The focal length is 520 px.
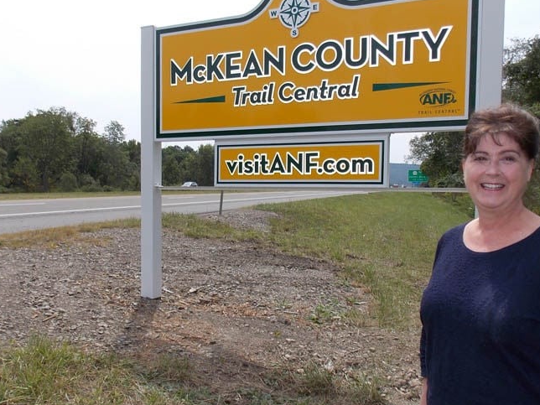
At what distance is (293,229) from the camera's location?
12.3 metres

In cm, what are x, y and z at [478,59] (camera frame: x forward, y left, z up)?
(381, -152, 104)

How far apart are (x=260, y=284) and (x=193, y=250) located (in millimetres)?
2150

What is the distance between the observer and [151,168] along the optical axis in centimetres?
526

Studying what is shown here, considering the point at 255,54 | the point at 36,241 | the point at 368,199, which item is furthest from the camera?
the point at 368,199

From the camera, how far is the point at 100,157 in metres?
59.4

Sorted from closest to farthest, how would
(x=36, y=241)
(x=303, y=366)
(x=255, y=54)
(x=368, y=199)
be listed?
1. (x=303, y=366)
2. (x=255, y=54)
3. (x=36, y=241)
4. (x=368, y=199)

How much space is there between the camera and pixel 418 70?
4.04 metres

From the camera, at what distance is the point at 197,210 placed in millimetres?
16251

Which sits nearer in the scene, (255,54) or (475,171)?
(475,171)

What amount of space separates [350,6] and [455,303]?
11.4ft

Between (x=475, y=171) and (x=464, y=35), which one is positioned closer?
(x=475, y=171)

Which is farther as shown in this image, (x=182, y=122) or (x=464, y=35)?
(x=182, y=122)

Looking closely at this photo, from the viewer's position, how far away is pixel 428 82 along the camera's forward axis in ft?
13.1

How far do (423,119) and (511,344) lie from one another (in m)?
2.95

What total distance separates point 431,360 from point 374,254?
810cm

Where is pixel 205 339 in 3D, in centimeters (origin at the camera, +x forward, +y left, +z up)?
(422, 53, -112)

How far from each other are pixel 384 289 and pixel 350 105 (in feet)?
9.51

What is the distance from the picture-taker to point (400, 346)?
14.1ft

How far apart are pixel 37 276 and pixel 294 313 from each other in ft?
8.94

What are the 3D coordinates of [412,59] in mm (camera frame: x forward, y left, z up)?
(4062, -1104, 1110)

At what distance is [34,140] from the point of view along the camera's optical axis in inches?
2018

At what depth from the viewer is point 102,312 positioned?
4.63 meters
